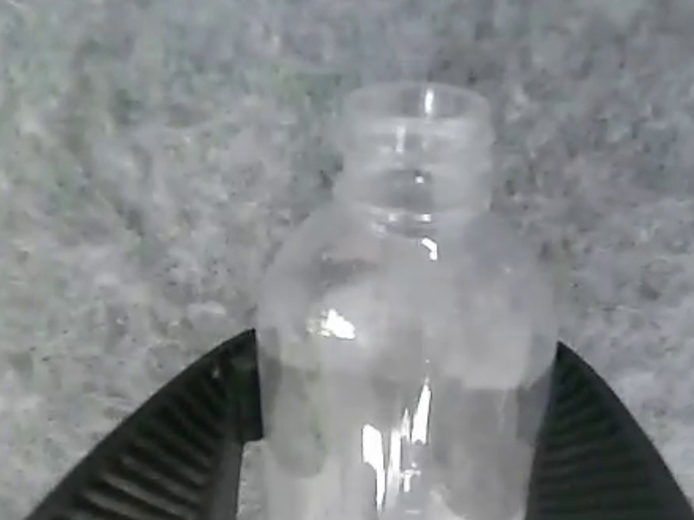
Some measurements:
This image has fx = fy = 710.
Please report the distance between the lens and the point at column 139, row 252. Roughly 13.2 centimeters
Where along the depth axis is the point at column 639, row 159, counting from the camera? Roughly 12.5 centimeters
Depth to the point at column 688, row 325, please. Roughly 13.7 centimeters
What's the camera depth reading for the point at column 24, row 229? Roughly 13.0 centimeters
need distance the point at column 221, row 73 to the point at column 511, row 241 Roughly 5.9 centimeters
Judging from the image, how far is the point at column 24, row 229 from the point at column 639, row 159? Roughly 11.1 centimeters
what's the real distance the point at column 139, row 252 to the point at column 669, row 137 Roughly 9.7 centimeters
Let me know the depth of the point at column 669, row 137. Roughly 12.4 centimeters
